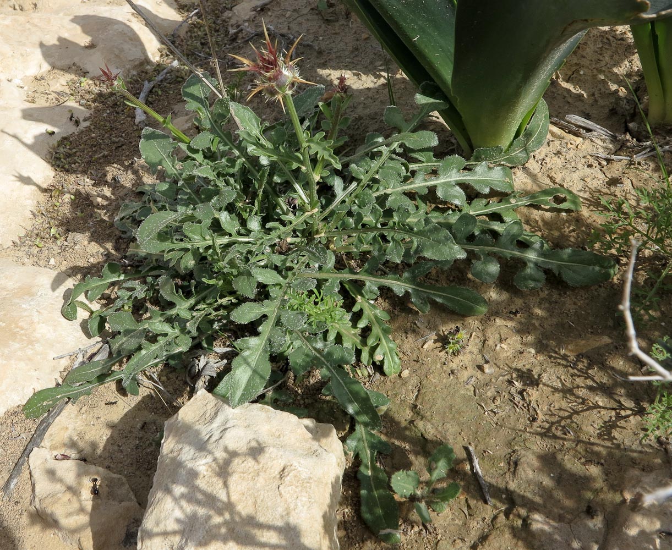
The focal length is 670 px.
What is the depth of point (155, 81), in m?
0.67
